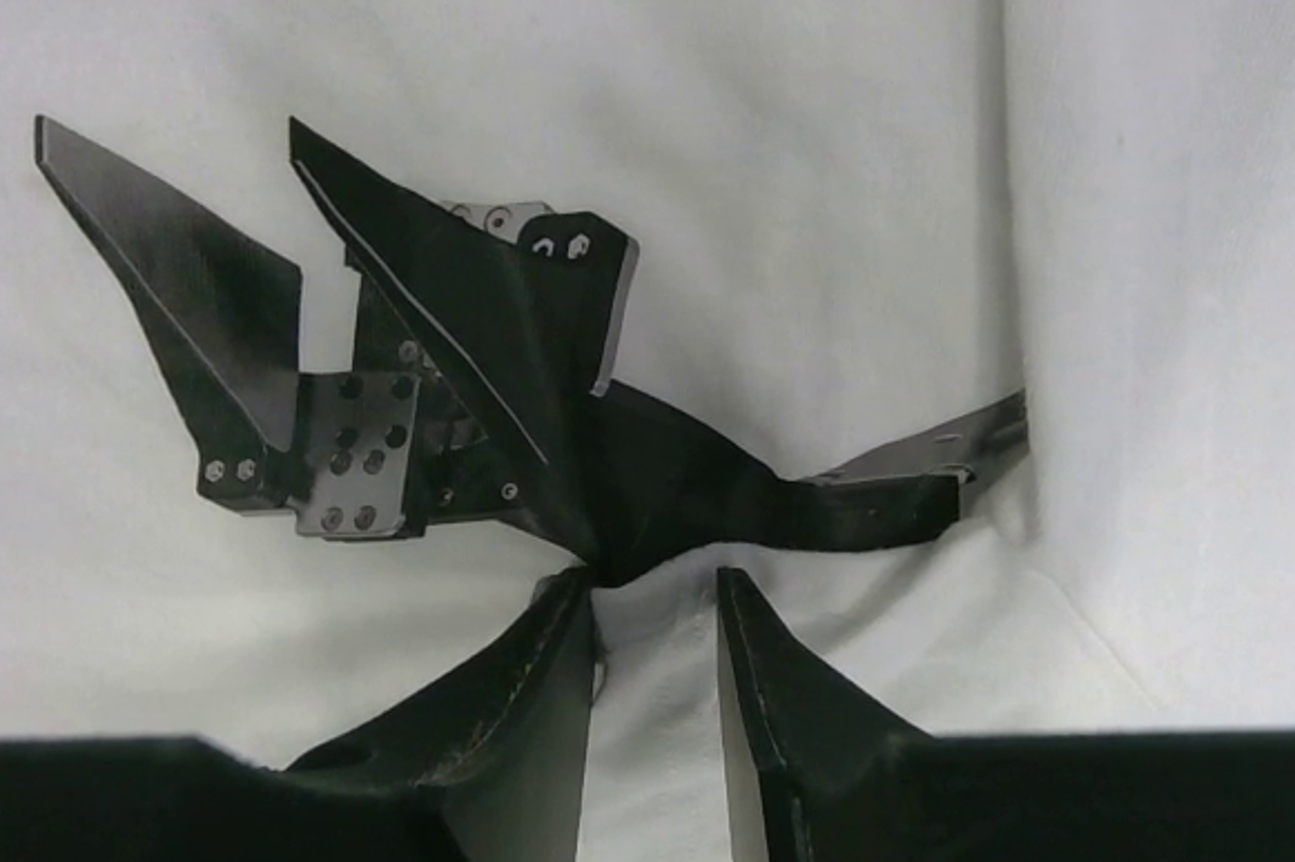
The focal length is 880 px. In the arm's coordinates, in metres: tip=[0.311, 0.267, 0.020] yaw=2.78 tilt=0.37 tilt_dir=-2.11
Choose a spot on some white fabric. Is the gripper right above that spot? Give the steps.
White fabric: pixel (914, 165)
Spot straight below the gripper: (654, 588)
Error right in the image ≈ 0.038 m
Error up in the image ≈ 0.068 m
Image right, in the arm's axes = (cos(yaw), sin(yaw)) = (cos(2.78), sin(2.78)) = (-0.935, 0.354)
Image up, in the arm's axes = (-sin(yaw), cos(yaw)) = (-0.354, -0.935)
Move = error right * image right + error up * image up = 0.038 * (-0.935, 0.354) + 0.068 * (-0.354, -0.935) = (-0.060, -0.050) m
New position = tip + move = (0.311, 0.267) + (-0.060, -0.050) = (0.251, 0.217) m
Length of the move = sqrt((-0.060)^2 + (-0.050)^2) = 0.078 m
Lined up (within 0.02 m)? 0.078 >= 0.02, so no
